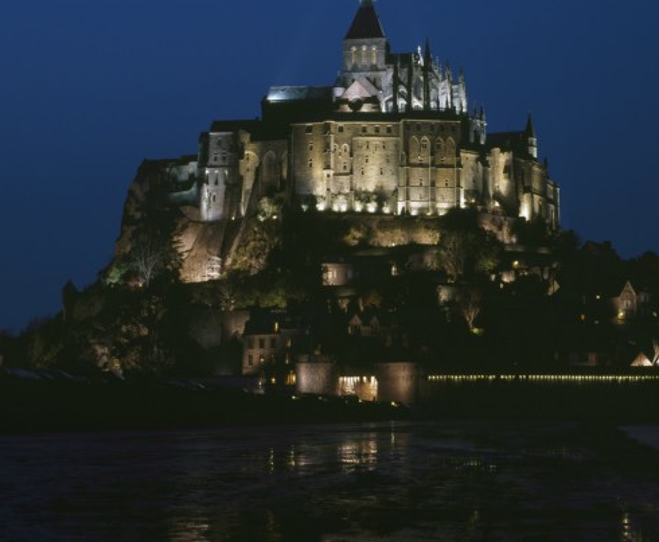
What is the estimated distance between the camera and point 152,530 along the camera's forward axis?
21.6 m

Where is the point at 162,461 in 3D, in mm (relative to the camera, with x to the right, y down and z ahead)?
(-5160, 5890, 39479)

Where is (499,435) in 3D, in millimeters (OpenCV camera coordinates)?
(8463, 8157, 62891)

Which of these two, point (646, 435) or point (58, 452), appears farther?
point (646, 435)

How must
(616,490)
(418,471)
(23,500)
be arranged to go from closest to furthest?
(23,500) < (616,490) < (418,471)

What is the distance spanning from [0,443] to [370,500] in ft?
83.0

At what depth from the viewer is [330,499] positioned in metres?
27.8

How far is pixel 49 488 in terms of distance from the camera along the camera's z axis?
2887cm

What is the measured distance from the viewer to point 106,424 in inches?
2828

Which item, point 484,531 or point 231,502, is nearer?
point 484,531

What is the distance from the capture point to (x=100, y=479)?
104 ft

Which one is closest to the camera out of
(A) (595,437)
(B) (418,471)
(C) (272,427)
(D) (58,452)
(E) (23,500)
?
(E) (23,500)

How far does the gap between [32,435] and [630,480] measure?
32.0 meters

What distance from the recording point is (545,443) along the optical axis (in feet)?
178

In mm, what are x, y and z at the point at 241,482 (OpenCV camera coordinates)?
(-2194, 5272, 31898)

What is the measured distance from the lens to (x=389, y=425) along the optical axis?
249ft

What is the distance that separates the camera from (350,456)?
144 ft

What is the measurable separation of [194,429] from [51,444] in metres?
20.9

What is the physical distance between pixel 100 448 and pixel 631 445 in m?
22.2

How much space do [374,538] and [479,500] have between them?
7.09 metres

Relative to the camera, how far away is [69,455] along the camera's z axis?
42207 mm

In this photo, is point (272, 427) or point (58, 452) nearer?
point (58, 452)

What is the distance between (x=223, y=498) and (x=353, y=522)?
5.02 m
